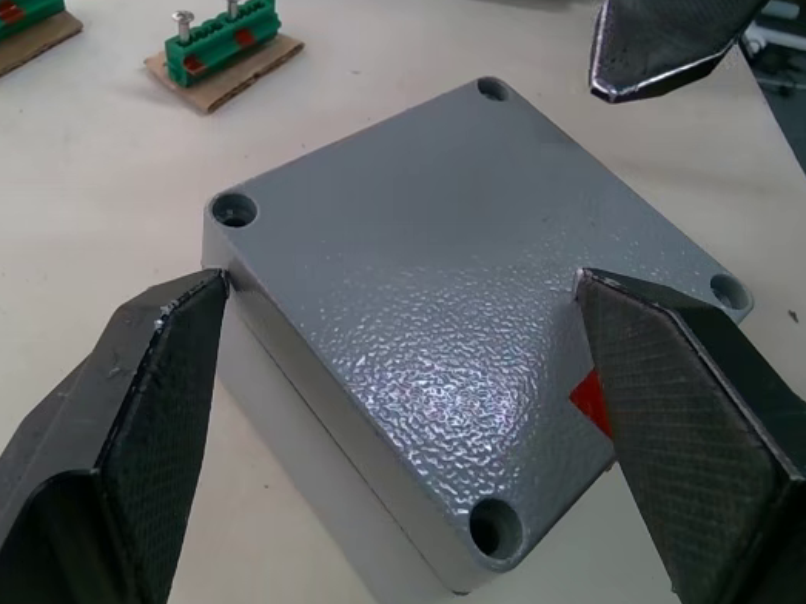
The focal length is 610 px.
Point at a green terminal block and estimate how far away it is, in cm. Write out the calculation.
Location: (214, 42)
Opposite edges: (214, 19), (235, 58)
Size in pixels = √((235 - 214)² + (58 - 19)²) = 44 px
Real size ≈ 1.5 cm
Distance = focal length × real size / size in pixels = 610 × 1.5 / 44 = 20.8 cm
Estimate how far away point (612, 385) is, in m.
0.089
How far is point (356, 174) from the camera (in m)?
0.114
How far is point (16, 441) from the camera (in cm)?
6.0
